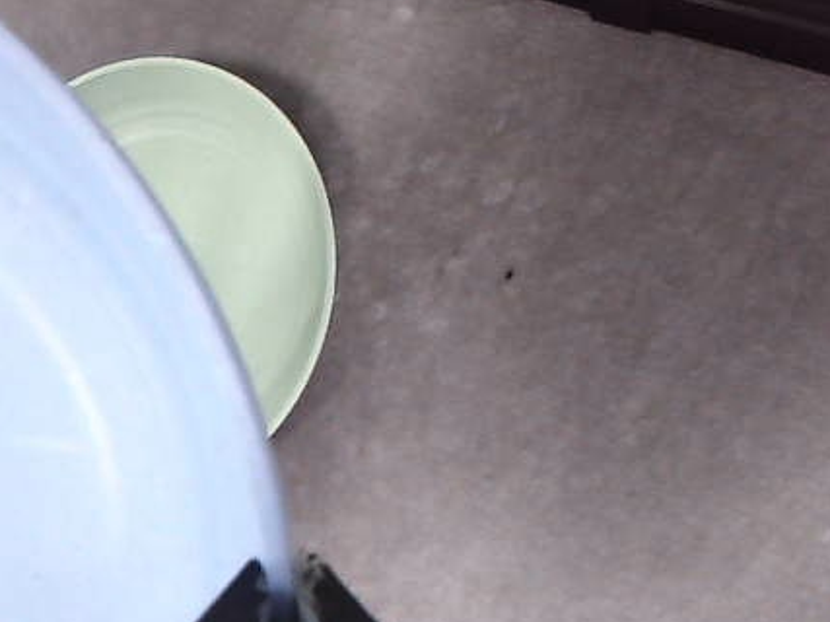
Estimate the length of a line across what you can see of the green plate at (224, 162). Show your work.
True span ≈ 14.9 cm
Edge pixels: (155, 57), (319, 344)
Span in pixels = √((319 - 155)² + (344 - 57)²) = 331 px
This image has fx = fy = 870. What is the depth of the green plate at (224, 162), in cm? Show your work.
Distance from the camera = focal length × true span / span in pixels = 870 × 14.9 / 331 = 39.2 cm
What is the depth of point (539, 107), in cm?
35.0
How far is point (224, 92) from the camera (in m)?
0.379
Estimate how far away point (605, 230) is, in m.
0.337
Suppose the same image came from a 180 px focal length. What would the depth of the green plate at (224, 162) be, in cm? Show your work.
Distance from the camera = focal length × true span / span in pixels = 180 × 14.9 / 331 = 8.1 cm
